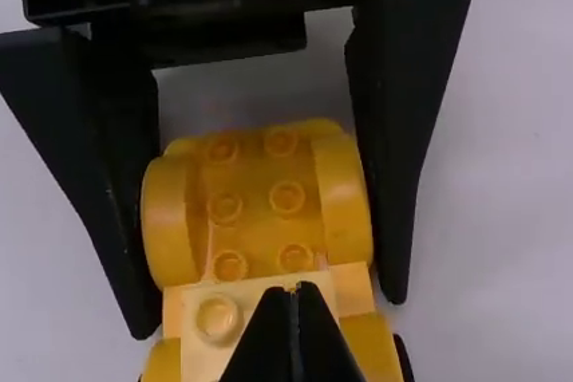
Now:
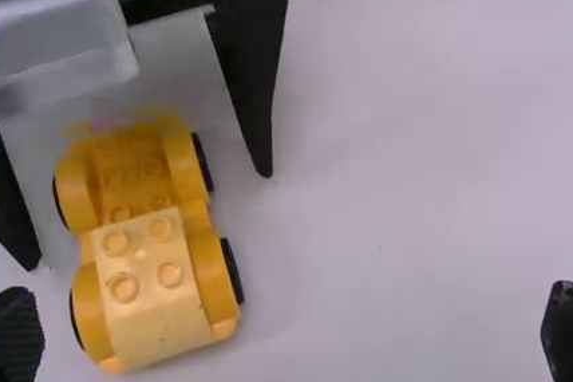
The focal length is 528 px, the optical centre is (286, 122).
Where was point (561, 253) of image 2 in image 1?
out of view
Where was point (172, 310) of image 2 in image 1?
out of view
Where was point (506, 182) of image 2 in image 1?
out of view
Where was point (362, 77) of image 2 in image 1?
out of view
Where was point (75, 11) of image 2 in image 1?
moved
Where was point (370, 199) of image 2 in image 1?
out of view
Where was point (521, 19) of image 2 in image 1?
out of view
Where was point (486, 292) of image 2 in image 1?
out of view
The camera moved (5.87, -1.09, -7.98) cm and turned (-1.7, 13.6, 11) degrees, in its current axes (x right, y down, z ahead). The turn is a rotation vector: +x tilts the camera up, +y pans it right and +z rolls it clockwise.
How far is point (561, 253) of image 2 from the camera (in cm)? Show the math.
In image 1: out of view, so can't triangulate
Estimated depth ≈ 22.6 cm
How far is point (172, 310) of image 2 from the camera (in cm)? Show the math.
In image 1: out of view, so can't triangulate
Estimated depth ≈ 17.5 cm
